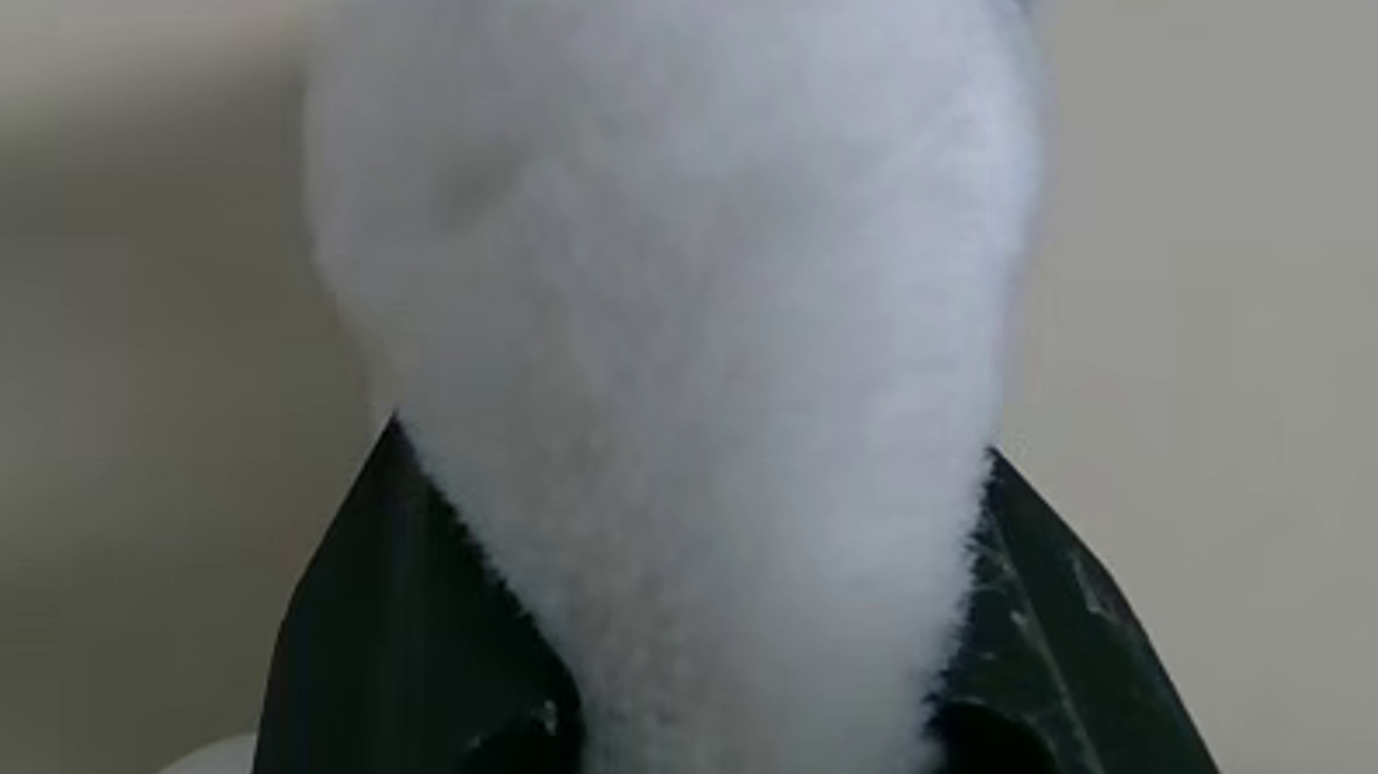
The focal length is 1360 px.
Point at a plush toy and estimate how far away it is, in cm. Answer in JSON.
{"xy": [668, 130], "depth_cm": 6.3}
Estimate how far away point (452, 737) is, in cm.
5.7
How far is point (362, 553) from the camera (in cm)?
6.8
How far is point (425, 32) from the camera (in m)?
0.07
